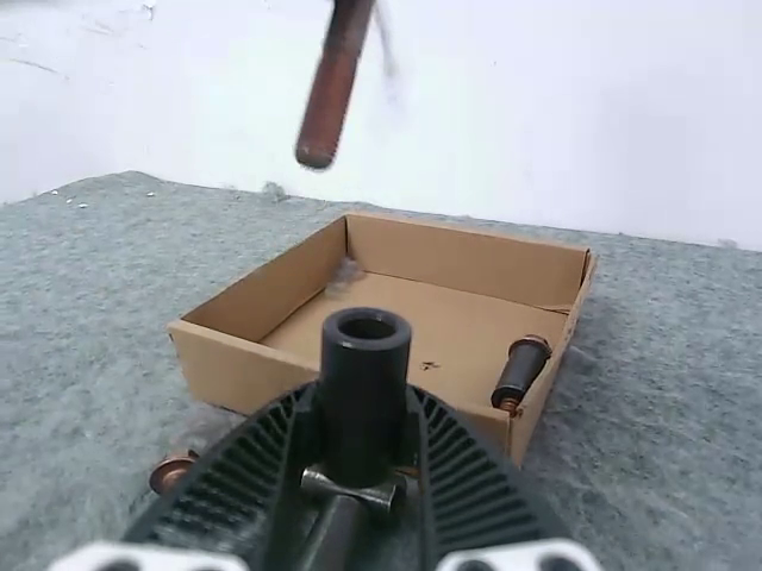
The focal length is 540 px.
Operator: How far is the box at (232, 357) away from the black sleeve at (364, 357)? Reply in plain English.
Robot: Somewhere around 12.5 cm.
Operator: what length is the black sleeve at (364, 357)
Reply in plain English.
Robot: 4.0 cm or so.
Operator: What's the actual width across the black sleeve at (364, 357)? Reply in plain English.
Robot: My estimate is 1.9 cm.
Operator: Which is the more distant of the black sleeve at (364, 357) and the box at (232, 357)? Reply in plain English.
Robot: the box
